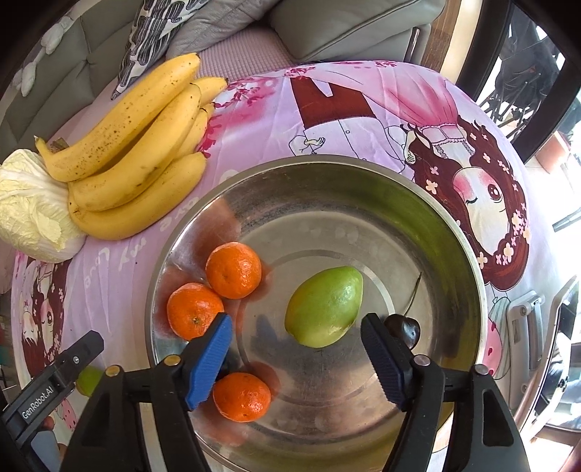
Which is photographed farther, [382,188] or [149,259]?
[149,259]

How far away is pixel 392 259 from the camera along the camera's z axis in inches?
5.94

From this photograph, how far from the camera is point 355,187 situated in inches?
5.87

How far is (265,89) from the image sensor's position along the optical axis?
8.64 inches

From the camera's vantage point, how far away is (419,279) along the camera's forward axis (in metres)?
0.14

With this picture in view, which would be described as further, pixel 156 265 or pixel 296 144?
pixel 296 144

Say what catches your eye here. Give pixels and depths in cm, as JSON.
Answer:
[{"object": "green mango", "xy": [324, 306], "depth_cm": 11.6}, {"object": "steel bowl", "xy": [326, 174], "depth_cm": 14.7}, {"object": "cherry", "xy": [406, 328], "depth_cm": 12.1}]

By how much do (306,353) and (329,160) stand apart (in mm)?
132

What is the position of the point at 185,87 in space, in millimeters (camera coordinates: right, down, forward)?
(-94, -145, 133)

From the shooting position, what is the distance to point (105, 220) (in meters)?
0.16

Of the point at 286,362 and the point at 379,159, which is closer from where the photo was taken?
the point at 286,362

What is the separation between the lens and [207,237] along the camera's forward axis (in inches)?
5.96

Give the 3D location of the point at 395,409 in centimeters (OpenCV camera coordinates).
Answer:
(7.3, 11.0, 12.1)

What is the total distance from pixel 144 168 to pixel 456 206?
260 millimetres

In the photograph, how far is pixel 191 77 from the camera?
126 millimetres

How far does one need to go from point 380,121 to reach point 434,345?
21.1 centimetres

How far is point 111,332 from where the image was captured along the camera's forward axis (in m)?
0.15

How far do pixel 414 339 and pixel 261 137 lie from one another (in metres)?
0.21
